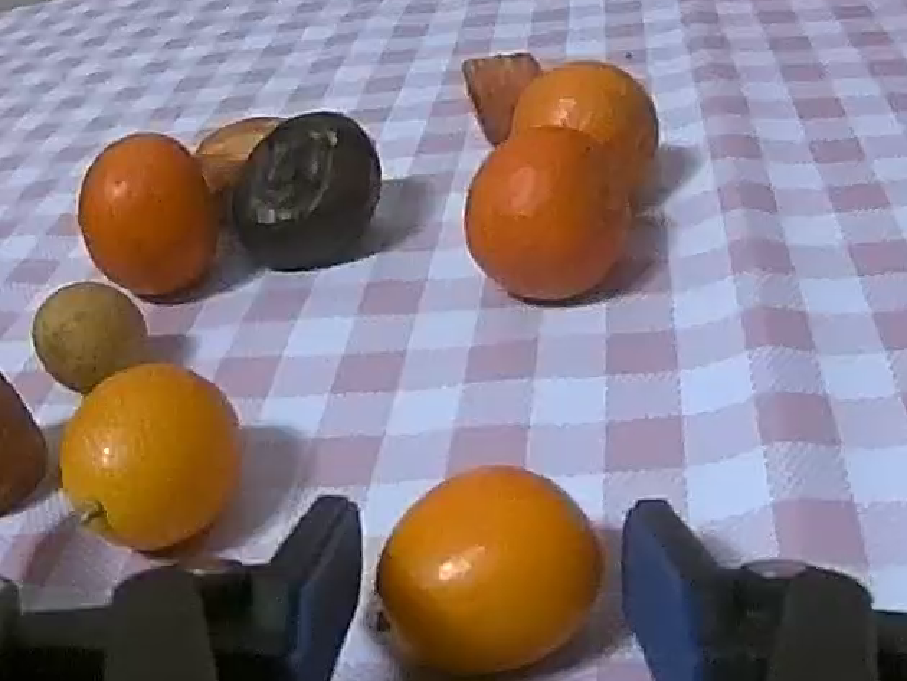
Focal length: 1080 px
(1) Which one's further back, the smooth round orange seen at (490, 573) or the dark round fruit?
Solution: dark round fruit
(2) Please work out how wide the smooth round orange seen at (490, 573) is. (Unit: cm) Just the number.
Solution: 3.2
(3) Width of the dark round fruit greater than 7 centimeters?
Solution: No.
